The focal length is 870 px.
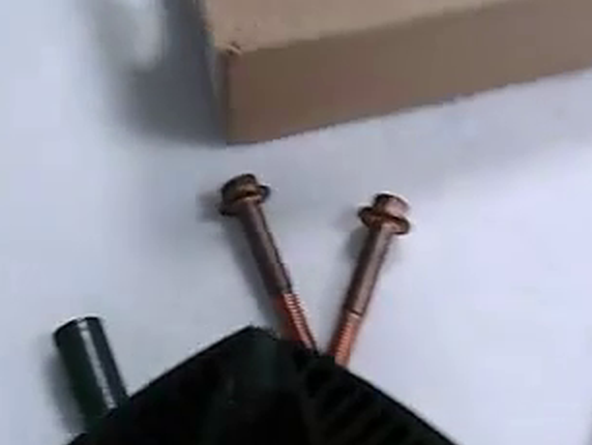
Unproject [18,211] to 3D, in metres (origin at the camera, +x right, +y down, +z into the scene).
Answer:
(-0.105, -0.004, 0.333)

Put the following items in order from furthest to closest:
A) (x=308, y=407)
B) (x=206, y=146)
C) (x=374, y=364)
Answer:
(x=206, y=146) → (x=374, y=364) → (x=308, y=407)

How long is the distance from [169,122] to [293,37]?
82mm

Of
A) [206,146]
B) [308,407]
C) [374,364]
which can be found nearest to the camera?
[308,407]

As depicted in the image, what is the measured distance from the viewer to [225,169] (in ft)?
1.12

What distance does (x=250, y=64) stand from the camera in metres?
0.30

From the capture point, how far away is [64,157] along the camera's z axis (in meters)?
0.34

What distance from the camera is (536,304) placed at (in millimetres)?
316

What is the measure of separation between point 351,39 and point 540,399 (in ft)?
0.46

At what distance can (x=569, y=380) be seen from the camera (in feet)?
1.00

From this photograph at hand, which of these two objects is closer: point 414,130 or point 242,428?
point 242,428

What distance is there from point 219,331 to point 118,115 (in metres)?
0.10

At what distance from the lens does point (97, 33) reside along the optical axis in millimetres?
371

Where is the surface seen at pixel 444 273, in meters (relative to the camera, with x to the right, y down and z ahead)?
(0.055, 0.019, 0.321)

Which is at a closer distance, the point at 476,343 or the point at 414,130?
the point at 476,343

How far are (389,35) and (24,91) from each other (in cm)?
15.3

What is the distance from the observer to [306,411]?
115 mm

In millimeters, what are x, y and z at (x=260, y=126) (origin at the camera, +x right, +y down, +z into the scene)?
(-14, -37, 336)

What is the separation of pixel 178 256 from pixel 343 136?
0.266 ft

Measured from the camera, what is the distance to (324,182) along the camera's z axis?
0.34 metres

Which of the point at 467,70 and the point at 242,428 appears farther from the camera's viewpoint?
the point at 467,70

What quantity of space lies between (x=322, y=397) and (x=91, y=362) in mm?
190

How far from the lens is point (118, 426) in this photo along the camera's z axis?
11.2cm
